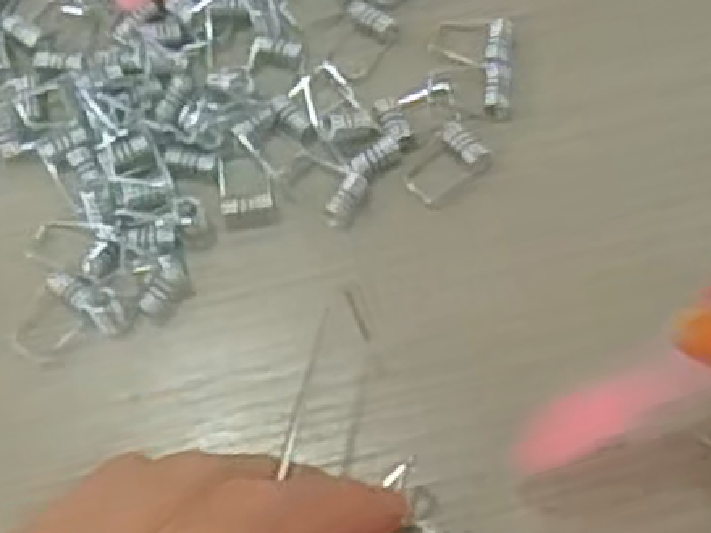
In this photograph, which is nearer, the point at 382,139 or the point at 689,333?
the point at 689,333

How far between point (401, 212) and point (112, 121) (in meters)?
0.081

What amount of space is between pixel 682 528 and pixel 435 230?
0.316 ft

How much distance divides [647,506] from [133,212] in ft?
0.483

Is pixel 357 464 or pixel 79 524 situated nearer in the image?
pixel 79 524

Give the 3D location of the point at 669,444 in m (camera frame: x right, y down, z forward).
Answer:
(0.075, 0.042, 0.288)

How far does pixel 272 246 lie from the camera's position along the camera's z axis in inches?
12.48

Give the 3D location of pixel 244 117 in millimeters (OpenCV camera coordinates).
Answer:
(-30, -41, 326)

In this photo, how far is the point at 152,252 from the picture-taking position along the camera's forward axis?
0.311m

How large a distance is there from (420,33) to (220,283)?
0.092m

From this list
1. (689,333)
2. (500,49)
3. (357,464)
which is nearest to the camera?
(689,333)

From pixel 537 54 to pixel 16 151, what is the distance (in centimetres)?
14.7

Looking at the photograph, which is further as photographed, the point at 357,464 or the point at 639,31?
the point at 639,31

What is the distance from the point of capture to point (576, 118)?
327mm

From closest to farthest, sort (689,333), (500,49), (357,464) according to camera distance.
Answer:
1. (689,333)
2. (357,464)
3. (500,49)

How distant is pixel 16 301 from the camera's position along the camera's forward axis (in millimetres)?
312

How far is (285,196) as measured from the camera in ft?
1.050

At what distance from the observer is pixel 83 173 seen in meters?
0.316

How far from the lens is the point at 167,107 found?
0.326 meters

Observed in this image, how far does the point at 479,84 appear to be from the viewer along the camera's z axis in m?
0.328

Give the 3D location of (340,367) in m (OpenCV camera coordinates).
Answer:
(-0.004, 0.025, 0.306)

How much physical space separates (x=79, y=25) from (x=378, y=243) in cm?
11.0

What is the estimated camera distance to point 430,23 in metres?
0.340
